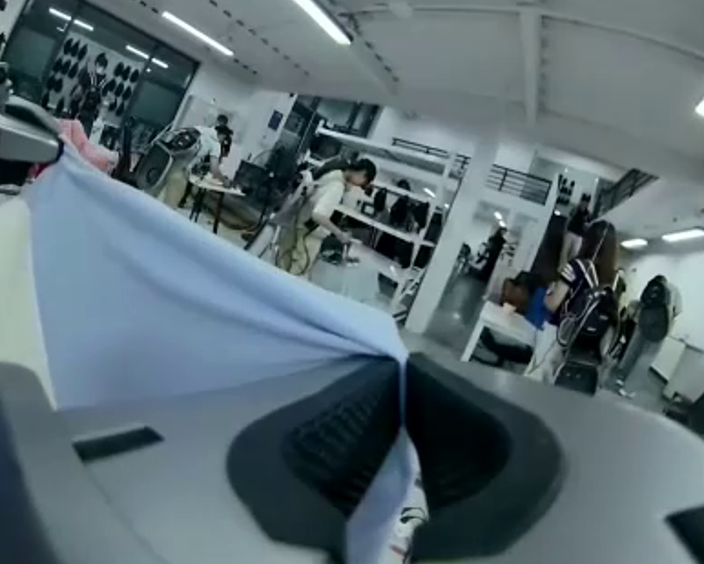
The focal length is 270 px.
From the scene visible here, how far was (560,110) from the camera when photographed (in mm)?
1923

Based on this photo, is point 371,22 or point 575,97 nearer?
point 575,97

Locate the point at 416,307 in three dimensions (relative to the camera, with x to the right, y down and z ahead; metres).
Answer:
(0.738, 0.310, 3.154)

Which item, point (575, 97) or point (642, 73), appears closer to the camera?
point (642, 73)

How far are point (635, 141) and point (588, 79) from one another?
39.99 inches

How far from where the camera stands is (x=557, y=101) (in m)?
1.807

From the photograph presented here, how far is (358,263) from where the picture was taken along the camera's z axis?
7.446 feet

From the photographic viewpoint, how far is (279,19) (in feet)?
7.931

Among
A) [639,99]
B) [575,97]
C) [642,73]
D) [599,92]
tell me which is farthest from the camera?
[575,97]

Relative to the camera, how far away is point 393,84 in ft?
9.979

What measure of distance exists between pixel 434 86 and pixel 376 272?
2469 millimetres

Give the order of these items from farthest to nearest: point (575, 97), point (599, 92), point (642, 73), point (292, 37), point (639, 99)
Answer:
1. point (292, 37)
2. point (575, 97)
3. point (599, 92)
4. point (639, 99)
5. point (642, 73)

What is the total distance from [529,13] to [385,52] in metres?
1.949

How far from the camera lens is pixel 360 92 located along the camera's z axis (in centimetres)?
348.2

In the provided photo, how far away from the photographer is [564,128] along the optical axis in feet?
6.593

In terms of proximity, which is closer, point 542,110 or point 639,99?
point 639,99

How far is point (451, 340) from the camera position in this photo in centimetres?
316.6

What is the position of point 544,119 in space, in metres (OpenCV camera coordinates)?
(2.042, -1.696, 2.117)

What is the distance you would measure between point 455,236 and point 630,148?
2.166m

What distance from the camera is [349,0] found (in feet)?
5.667

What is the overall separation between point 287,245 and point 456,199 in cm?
196.3

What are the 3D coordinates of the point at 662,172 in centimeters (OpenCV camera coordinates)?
(305.8, -92.2, 148.5)

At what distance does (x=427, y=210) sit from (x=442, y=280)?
0.895 m
